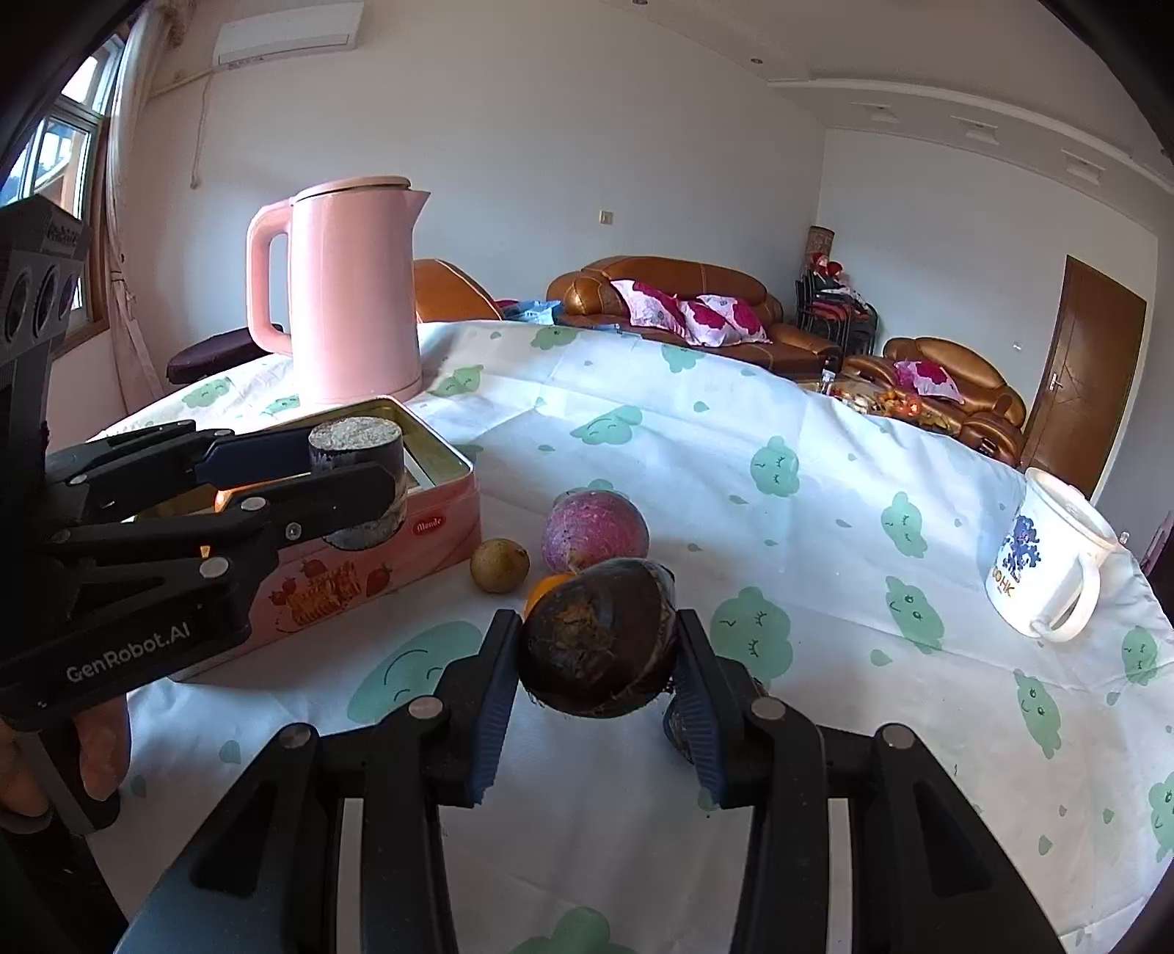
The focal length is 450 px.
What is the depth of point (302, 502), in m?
0.10
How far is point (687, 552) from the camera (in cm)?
25.9
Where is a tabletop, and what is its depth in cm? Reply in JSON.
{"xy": [808, 514], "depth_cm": 30.7}
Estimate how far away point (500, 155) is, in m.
1.97
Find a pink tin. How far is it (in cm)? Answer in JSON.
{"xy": [367, 566], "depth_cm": 19.4}
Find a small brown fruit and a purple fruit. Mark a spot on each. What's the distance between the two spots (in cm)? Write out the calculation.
Small brown fruit: at (500, 566), depth ≈ 20.7 cm
Purple fruit: at (595, 529), depth ≈ 20.1 cm
Offset across the image ≈ 4.8 cm
Depth offset = 20.7 - 20.1 = 0.6 cm
Distance = √(offset across the image² + depth offset²) = √(4.8² + 0.6²) = 4.8 cm
